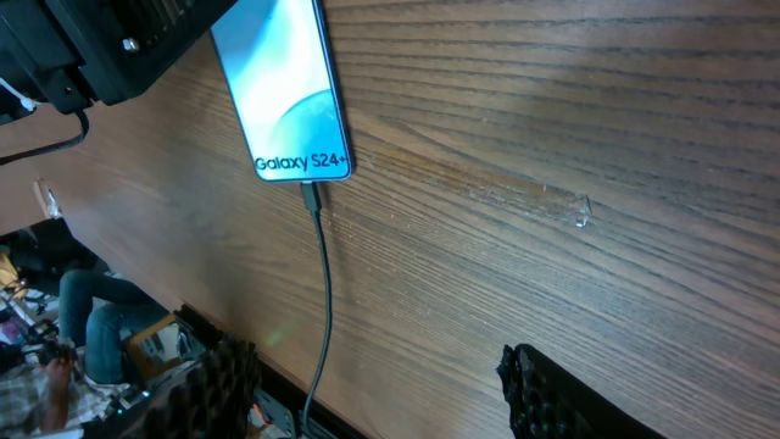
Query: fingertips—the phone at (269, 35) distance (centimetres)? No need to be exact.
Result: 21
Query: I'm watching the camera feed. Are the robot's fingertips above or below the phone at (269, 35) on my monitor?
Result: below
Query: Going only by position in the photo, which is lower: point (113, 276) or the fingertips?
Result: the fingertips
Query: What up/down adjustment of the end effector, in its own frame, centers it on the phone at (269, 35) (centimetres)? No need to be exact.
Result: 7 up
